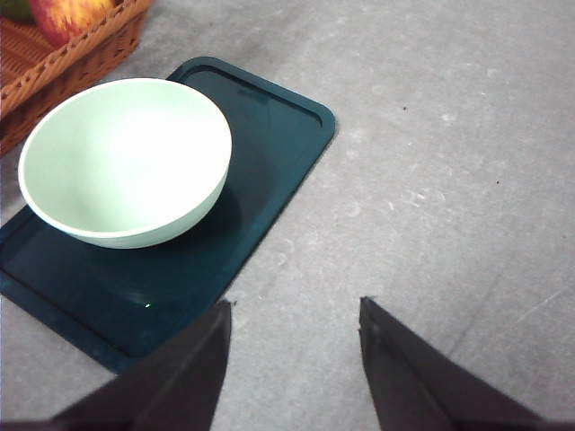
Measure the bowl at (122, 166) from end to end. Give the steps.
True size ≈ 13.1 cm
Opposite edges: (29, 137), (223, 185)
Apparent size = √((223 − 29)² + (185 − 137)²) = 200 px
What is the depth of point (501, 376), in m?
0.27
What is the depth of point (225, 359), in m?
0.11
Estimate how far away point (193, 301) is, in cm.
27.7
